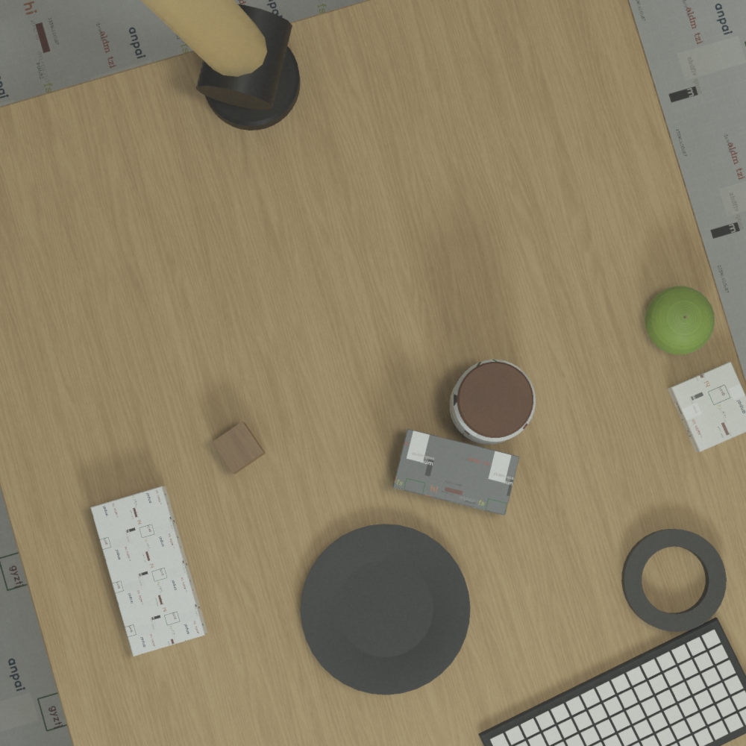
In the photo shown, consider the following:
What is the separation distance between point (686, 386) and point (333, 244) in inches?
17.11

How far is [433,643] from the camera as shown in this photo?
2164 millimetres

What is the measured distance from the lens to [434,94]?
2.21 m

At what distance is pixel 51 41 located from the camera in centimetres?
317.2

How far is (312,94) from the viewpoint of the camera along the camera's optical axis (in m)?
2.21

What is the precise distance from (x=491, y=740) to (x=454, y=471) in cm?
31.0

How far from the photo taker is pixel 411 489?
2114 mm

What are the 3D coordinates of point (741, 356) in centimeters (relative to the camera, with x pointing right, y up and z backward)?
(60.6, 2.6, -313.4)

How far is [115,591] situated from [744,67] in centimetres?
156.0

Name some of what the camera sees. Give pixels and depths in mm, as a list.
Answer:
- plate [385,609]: 2172 mm
- box [148,571]: 2141 mm

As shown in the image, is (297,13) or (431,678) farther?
(297,13)

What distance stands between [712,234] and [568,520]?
1097mm

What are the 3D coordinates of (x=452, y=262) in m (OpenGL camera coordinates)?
(0.092, 0.127, -2.202)

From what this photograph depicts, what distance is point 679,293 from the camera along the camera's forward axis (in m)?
2.14

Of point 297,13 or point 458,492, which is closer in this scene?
point 458,492

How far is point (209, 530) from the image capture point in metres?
2.18

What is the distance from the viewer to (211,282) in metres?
2.20
